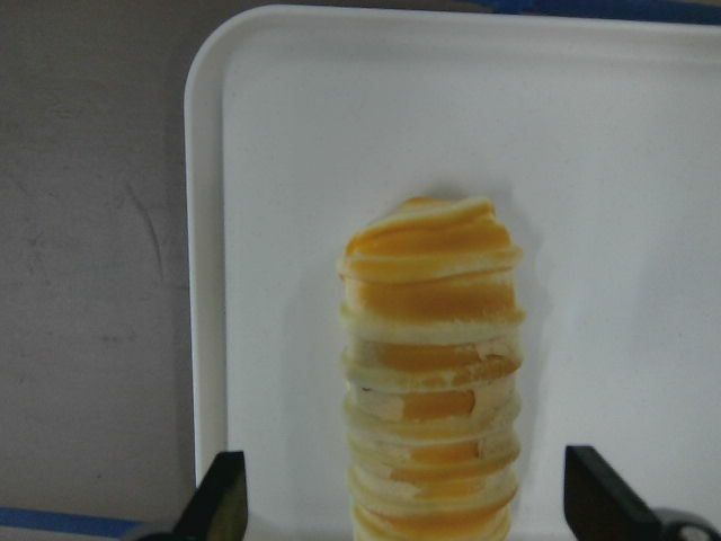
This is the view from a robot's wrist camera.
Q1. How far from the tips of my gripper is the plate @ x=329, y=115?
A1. approx. 123 millimeters

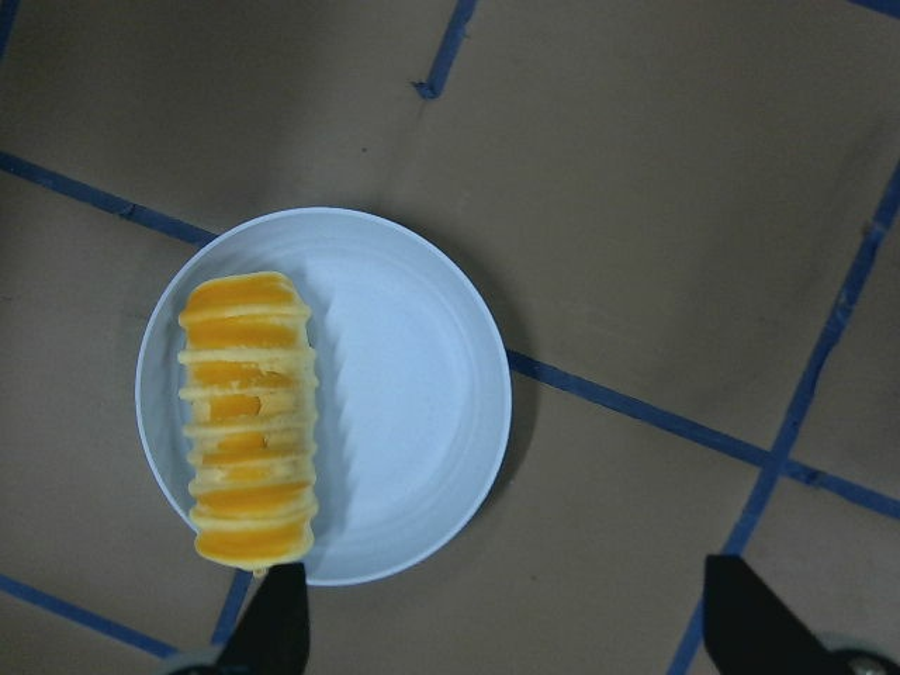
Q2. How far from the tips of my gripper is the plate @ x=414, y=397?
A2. approx. 200 millimeters

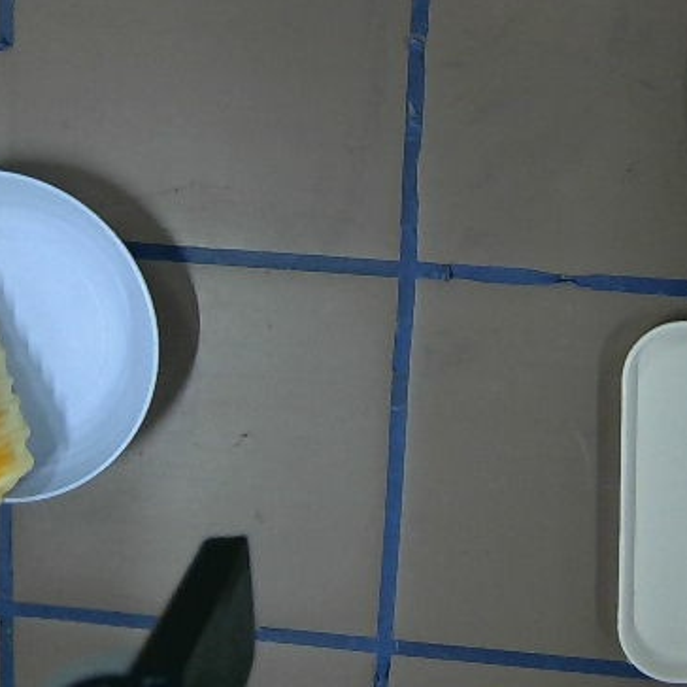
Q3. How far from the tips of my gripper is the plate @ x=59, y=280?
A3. approx. 442 millimeters

